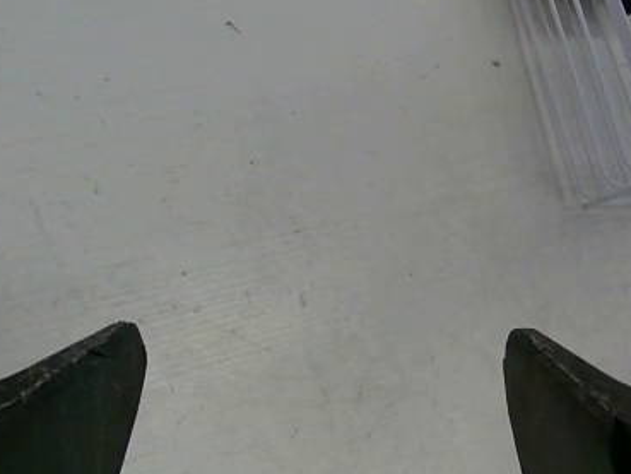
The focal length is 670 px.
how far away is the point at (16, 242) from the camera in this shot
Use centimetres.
33.8 cm

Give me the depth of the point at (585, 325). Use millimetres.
462 mm

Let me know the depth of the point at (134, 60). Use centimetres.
39.5 cm

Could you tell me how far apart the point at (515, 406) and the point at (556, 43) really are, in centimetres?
47.7 cm

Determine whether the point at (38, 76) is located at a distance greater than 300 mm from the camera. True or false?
True

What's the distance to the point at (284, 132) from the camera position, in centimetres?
41.8 cm

